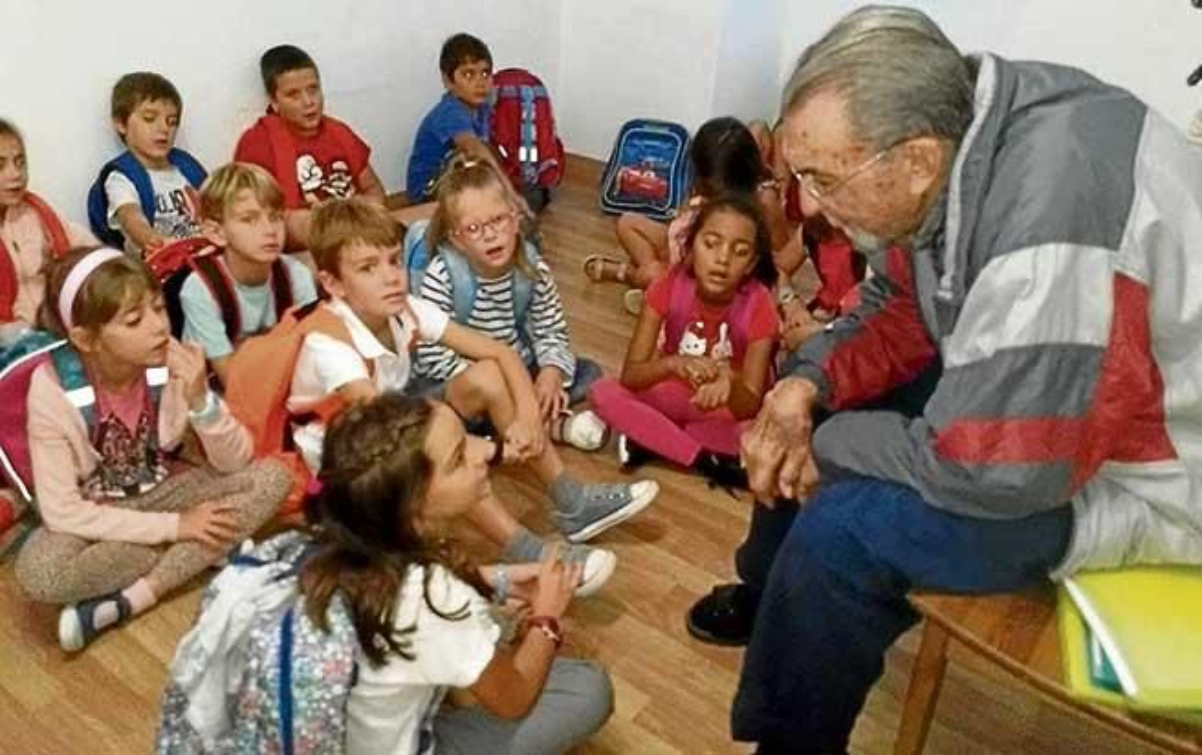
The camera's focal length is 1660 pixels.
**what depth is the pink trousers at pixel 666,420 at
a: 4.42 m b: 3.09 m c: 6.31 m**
b

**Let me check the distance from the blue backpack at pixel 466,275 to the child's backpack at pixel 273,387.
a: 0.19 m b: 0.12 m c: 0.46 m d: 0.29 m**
c

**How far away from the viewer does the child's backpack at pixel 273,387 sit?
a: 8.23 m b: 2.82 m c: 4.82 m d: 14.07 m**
b

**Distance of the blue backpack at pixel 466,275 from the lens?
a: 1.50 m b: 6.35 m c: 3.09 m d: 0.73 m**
c

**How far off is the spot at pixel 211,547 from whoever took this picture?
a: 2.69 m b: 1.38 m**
a

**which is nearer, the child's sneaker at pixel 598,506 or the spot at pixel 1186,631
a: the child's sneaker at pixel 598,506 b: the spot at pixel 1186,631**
b

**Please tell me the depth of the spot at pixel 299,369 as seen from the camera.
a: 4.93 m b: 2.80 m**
b

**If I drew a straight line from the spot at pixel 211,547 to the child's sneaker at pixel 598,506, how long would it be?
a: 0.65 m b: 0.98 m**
a

